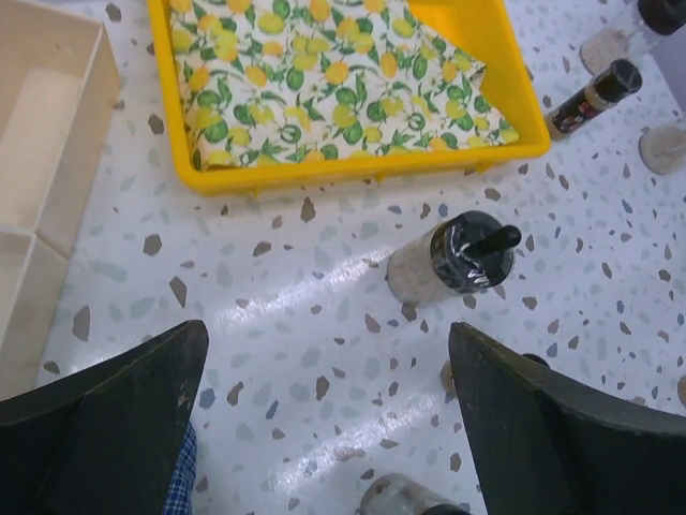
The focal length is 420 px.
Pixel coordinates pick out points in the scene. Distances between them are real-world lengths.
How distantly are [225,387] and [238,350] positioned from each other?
0.104ft

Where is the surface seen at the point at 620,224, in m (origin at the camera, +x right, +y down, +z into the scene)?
(0.346, -0.046, 0.530)

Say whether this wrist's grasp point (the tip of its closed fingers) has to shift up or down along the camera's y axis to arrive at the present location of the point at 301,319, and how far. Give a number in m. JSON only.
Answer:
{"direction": "down", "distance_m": 0.028}

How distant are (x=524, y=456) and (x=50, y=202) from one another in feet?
1.033

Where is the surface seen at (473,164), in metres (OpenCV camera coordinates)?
(0.133, -0.104, 0.451)

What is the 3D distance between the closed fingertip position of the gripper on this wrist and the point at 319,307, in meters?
0.236

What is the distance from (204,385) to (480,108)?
1.296ft

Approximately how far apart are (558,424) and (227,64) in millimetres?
399

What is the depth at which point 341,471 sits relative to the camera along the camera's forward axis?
355 mm

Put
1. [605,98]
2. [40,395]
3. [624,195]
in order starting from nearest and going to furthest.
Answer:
[40,395] → [605,98] → [624,195]

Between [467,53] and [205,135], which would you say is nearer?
[205,135]

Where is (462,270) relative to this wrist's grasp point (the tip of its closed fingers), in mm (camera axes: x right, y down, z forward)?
(92, -17, 162)

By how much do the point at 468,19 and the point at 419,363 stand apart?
0.410 metres

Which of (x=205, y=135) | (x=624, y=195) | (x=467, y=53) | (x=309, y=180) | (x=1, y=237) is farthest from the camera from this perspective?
(x=624, y=195)

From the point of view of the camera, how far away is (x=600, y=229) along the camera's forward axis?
51.7 cm

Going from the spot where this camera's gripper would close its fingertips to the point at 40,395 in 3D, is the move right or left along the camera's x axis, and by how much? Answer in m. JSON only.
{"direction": "left", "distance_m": 0.053}

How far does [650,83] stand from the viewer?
0.621 meters

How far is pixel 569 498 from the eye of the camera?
0.226 feet

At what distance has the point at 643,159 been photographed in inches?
22.51

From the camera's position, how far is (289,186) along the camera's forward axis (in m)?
0.398

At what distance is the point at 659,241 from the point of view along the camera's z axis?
0.546m

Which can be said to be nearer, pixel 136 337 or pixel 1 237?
pixel 1 237

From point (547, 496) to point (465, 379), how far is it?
5.1cm

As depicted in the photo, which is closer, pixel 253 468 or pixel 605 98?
pixel 253 468

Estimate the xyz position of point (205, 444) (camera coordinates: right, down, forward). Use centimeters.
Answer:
(-11.4, 14.5, 32.8)

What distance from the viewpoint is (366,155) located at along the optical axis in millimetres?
406

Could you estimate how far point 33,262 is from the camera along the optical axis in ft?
0.861
